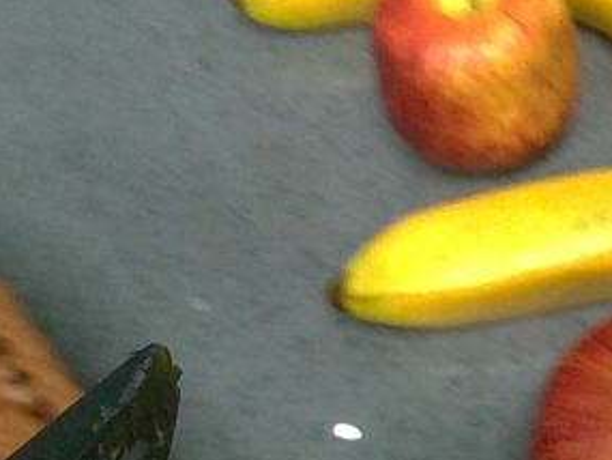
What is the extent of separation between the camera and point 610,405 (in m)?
0.179

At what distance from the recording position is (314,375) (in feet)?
0.880

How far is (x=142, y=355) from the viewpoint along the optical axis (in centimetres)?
9.9

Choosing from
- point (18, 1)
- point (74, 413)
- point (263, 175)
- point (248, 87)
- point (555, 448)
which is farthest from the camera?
point (18, 1)

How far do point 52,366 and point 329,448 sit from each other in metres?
0.084

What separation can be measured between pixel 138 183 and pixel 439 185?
112mm

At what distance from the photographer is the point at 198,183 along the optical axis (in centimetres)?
32.4

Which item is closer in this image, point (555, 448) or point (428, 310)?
point (555, 448)

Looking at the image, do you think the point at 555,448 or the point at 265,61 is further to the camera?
the point at 265,61

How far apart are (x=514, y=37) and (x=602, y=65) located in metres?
0.083

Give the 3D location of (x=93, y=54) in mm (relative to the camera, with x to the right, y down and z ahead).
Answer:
(-90, -76, 382)

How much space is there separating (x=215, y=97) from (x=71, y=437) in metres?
0.273

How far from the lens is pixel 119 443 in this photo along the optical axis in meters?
0.089

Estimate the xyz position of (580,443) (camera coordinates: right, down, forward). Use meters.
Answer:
(0.058, 0.045, 0.177)

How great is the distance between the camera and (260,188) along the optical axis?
0.316m

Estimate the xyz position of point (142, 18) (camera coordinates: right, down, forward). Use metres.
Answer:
(-0.071, -0.094, 0.389)

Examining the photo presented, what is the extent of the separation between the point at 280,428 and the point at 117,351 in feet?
0.205

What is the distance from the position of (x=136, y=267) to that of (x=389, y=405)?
4.10 inches

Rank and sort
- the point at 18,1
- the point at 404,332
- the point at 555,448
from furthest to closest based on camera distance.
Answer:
the point at 18,1 → the point at 404,332 → the point at 555,448

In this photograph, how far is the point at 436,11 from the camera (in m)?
0.260

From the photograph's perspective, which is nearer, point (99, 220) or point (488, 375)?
point (488, 375)

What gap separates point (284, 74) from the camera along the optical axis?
350mm

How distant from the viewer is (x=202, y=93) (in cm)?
35.2
